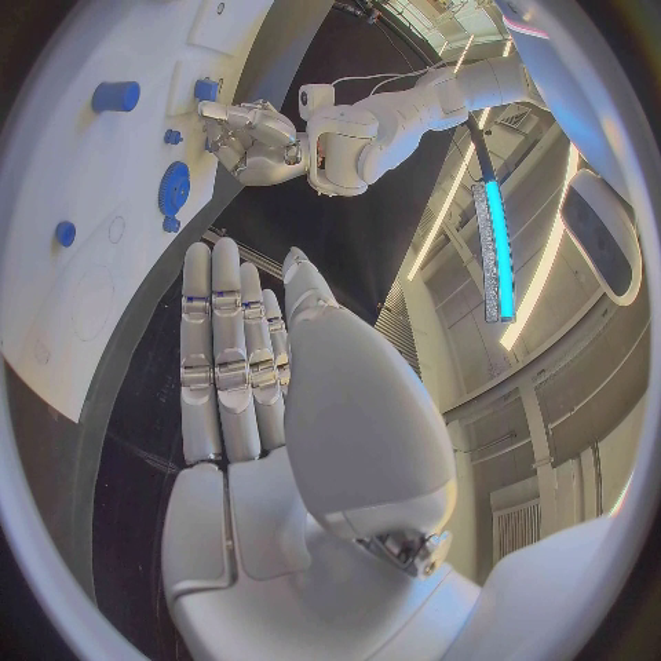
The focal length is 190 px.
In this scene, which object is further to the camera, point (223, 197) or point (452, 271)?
point (452, 271)

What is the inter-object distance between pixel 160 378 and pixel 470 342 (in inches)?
131.83

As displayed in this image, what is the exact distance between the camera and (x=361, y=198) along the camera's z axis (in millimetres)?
1052

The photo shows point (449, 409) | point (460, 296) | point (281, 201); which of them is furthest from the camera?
point (460, 296)

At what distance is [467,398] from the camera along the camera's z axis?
5.002ft

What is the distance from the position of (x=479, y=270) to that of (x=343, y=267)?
1.92 metres

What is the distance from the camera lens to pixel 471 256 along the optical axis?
190.8 cm

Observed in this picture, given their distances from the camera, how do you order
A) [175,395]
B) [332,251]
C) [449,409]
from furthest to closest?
[449,409] > [332,251] > [175,395]

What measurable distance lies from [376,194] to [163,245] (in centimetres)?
119.6

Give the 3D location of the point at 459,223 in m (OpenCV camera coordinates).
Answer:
(2.338, -1.474, 2.503)

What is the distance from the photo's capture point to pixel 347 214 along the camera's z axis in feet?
3.55

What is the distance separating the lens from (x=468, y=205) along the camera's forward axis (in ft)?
7.84

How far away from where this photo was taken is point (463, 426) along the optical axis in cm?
163.4

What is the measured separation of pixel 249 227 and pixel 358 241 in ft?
2.31

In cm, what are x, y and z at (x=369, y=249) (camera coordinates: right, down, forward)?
(32.7, -45.8, 125.1)

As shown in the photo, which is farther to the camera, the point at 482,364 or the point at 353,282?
the point at 482,364

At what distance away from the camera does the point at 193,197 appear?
25.6cm

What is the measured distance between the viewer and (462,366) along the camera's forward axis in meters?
2.24

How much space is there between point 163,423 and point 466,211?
4.15m

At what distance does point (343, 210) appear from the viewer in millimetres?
1064

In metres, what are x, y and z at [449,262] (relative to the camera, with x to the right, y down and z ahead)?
(2.132, -0.923, 2.647)

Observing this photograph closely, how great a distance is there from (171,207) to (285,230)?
91.6 cm

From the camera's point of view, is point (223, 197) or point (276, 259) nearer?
point (223, 197)
